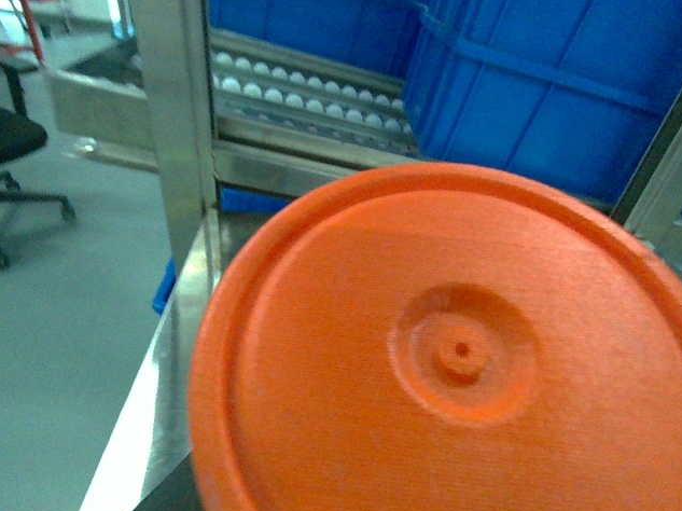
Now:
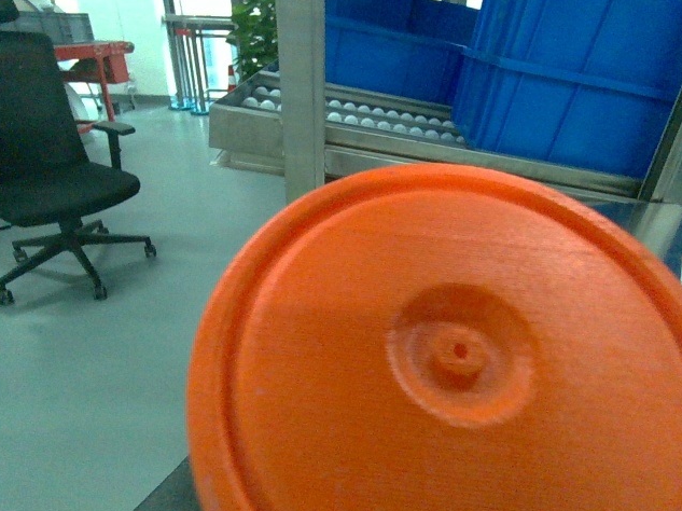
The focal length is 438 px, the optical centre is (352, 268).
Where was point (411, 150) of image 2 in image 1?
[333, 154]
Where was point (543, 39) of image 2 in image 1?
[513, 19]
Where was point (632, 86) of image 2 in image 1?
[616, 92]
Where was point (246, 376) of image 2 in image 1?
moved
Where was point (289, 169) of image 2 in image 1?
[164, 173]
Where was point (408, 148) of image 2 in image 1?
[329, 152]
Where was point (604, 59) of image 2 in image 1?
[586, 53]
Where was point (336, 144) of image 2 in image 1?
[234, 141]
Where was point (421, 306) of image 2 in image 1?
moved
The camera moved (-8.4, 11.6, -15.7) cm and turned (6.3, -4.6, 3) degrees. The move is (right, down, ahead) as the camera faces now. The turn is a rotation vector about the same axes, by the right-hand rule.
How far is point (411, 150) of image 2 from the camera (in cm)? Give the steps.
Same point in image 1: (333, 154)
Lens distortion: small
Corrected for the turn = (333, 154) rotated by (-6.3, 4.6, -3) degrees = (364, 204)
Shift in y = 204 − 150 = 54 px
Pixels from centre = 204 − 268 = -64 px
Depth = (focal length × move down − pixels from centre × move ahead) ÷ shift = (438 × 11.6 − (-64) × (-15.7)) ÷ 54 = (5080.8 − 1004.8) ÷ 54 = 4076 ÷ 54 = 75.5 cm
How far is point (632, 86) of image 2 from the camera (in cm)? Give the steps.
Same point in image 1: (616, 92)
Lens distortion: small
Corrected for the turn = (616, 92) rotated by (-6.3, 4.6, -3) degrees = (646, 124)
Shift in y = 124 − 86 = 38 px
Pixels from centre = 124 − 268 = -144 px
Depth = (focal length × move down − pixels from centre × move ahead) ÷ shift = (438 × 11.6 − (-144) × (-15.7)) ÷ 38 = (5080.8 − 2260.8) ÷ 38 = 2820 ÷ 38 = 74.2 cm
